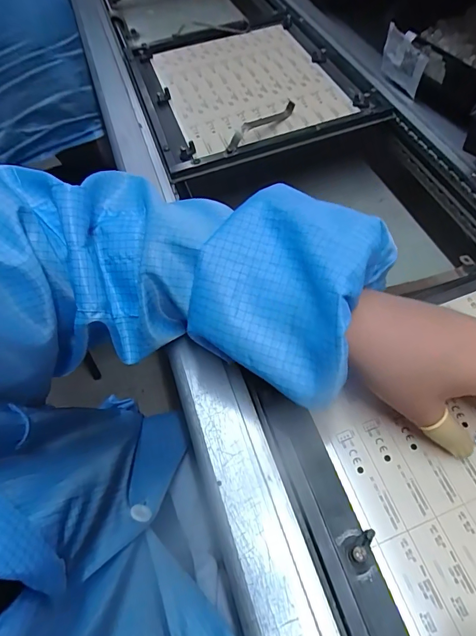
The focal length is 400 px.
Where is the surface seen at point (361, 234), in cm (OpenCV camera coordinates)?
(7.0, -4.7, 21.5)

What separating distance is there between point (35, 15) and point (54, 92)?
0.435 ft

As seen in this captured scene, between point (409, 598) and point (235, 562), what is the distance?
0.102m

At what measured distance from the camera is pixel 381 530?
0.806 feet

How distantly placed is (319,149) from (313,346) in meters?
0.324

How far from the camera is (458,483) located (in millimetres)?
252

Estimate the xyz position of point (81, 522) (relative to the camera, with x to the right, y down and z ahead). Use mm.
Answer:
(-106, 138, 285)

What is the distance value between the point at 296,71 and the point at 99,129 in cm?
48.9

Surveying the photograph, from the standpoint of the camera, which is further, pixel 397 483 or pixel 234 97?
pixel 234 97

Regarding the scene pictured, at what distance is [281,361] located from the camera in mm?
234

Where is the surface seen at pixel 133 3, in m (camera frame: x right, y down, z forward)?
(-0.268, -0.812, 1.010)

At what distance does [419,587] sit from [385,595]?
0.020 metres

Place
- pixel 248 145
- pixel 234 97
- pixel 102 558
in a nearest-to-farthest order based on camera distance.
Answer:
pixel 102 558 → pixel 248 145 → pixel 234 97

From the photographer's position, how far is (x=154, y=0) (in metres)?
1.028

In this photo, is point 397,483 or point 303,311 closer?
point 303,311

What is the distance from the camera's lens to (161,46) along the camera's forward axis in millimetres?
600

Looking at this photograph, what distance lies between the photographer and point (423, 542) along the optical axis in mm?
240

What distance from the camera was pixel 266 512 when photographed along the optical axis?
251 millimetres

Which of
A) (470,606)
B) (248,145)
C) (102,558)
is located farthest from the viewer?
(248,145)

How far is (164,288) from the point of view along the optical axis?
26.5 cm

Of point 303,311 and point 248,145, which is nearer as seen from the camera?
point 303,311

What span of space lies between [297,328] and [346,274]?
0.045 meters

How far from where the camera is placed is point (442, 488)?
25.2cm
